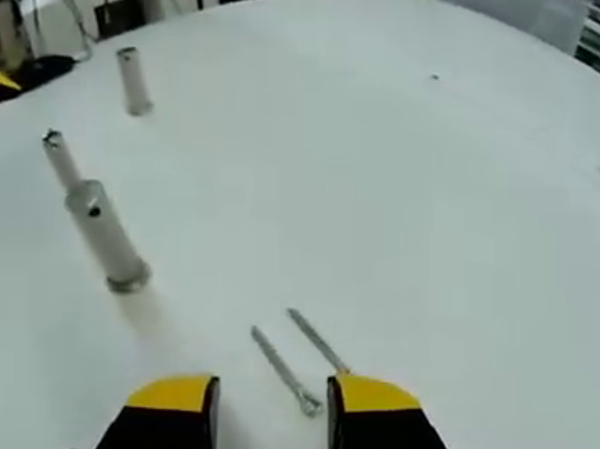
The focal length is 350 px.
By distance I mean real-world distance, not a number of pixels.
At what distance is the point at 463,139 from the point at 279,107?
0.166 m

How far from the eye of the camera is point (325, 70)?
0.366 meters

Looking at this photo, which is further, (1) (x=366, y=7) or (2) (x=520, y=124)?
(1) (x=366, y=7)

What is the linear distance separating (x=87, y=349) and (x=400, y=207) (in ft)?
0.658

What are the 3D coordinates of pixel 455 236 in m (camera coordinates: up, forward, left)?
(-0.007, 0.208, -0.098)

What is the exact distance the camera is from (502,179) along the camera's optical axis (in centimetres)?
25.0

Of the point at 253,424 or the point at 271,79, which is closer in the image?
the point at 253,424

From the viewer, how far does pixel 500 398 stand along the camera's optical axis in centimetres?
13.8

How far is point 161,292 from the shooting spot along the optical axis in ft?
0.571

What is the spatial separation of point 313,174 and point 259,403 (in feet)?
0.506

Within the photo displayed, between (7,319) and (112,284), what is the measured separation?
0.250ft

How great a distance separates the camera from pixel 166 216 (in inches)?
8.33

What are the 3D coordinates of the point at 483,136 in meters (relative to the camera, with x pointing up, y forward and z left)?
(0.081, 0.292, -0.173)

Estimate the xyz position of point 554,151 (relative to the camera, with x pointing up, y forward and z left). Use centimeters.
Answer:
(7.3, 28.8, -26.1)

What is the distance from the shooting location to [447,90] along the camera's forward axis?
35.0 cm

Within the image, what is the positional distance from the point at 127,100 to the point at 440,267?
0.297 meters

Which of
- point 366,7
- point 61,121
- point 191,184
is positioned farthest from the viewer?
point 366,7

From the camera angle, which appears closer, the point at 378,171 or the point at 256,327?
the point at 256,327

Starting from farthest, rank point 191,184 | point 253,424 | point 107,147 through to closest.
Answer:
point 107,147 → point 191,184 → point 253,424

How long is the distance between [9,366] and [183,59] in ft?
1.291

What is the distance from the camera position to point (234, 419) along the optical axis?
13.3cm

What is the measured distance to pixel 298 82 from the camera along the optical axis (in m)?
0.343

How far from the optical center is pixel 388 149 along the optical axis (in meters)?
0.266
